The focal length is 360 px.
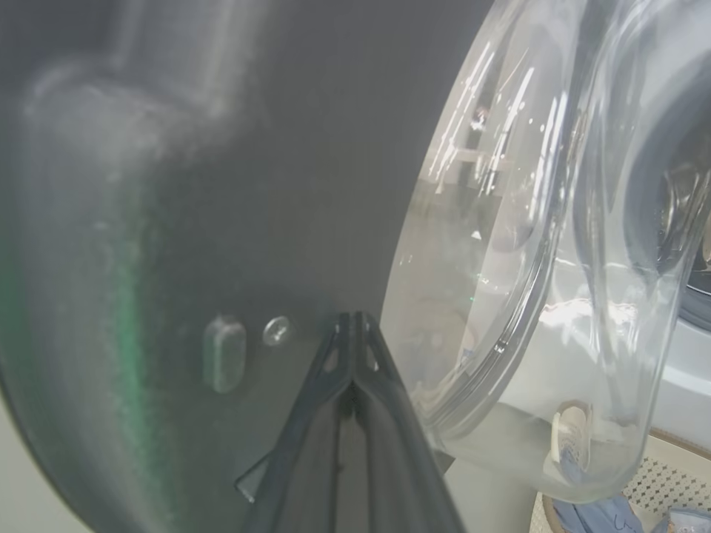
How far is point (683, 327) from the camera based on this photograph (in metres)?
0.419

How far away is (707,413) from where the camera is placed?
0.431 meters

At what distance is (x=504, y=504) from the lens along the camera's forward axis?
1.645ft

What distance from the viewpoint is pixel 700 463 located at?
0.446 m

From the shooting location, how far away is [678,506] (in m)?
0.471
